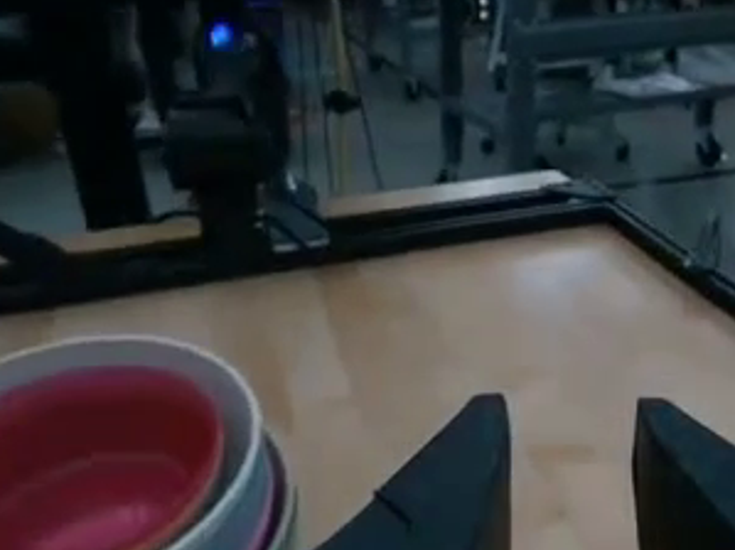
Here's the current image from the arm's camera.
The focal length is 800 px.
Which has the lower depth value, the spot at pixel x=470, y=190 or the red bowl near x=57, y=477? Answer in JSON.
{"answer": "red bowl near x=57, y=477"}
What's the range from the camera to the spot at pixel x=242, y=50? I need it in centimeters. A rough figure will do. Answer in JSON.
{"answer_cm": 70}
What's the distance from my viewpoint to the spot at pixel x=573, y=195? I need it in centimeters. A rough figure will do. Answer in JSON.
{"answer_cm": 82}
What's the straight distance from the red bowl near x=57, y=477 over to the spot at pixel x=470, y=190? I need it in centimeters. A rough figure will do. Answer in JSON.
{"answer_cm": 61}
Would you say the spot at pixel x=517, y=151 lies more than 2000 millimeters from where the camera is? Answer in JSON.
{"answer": true}
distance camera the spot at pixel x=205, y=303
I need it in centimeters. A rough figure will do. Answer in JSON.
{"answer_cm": 70}
